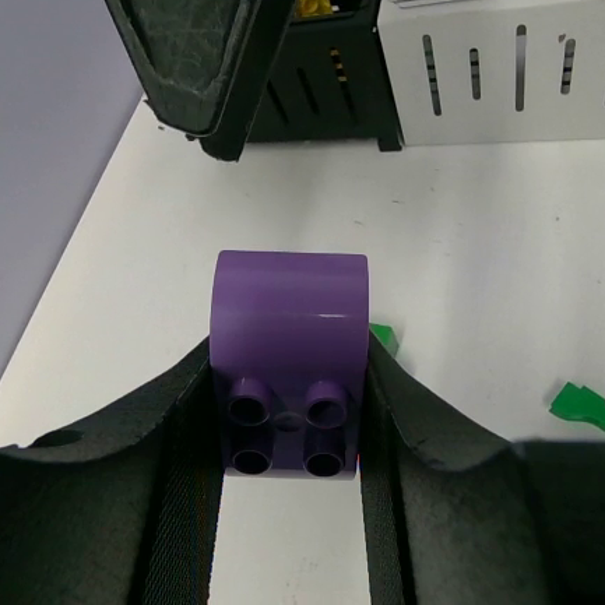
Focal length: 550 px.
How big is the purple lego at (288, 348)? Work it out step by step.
Physical span ≈ 5.0 cm
Endpoints: (285, 476), (291, 254)
Apparent span = √((291 - 285)² + (476 - 254)²) = 222 px
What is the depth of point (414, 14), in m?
0.365
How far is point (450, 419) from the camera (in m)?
0.086
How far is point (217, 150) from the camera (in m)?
0.192
